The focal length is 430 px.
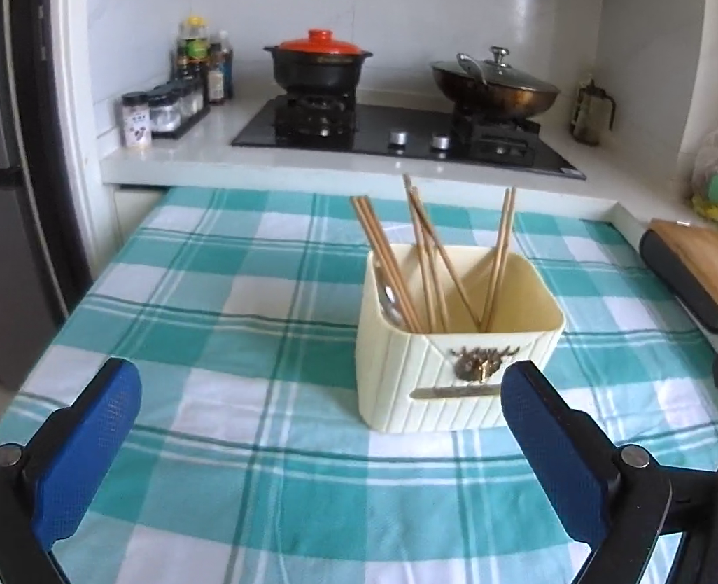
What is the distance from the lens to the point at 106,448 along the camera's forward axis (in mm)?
87

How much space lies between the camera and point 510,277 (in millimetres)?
414

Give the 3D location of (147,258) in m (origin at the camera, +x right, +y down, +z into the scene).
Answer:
(-0.298, -0.043, 0.559)

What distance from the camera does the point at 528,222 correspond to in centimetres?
74.6

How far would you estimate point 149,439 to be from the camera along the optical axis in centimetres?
33.9

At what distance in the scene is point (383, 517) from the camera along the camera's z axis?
12.38 inches

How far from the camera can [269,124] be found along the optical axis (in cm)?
90.6

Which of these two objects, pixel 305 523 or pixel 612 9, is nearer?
pixel 305 523

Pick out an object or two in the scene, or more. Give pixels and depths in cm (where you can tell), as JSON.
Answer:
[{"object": "teal checked tablecloth", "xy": [210, 309], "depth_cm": 49.3}, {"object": "cream ribbed utensil holder", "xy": [452, 372], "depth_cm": 33.4}, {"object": "metal spoon", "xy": [389, 298]}, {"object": "red-lidded pot", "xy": [319, 60], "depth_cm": 81.6}, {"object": "wok", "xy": [494, 85], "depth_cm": 79.2}]

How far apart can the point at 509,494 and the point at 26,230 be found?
962 mm

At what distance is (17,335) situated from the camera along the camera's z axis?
904 mm

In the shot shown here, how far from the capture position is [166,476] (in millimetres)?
314

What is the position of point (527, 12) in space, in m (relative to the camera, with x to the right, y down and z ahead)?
(0.527, -0.805, 1.019)

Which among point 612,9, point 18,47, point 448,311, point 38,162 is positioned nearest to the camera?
point 448,311

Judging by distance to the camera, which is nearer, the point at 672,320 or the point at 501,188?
the point at 672,320

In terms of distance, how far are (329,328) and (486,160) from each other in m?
0.553

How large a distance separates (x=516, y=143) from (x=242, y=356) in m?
0.815

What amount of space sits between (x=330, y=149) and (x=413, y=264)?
0.471 metres
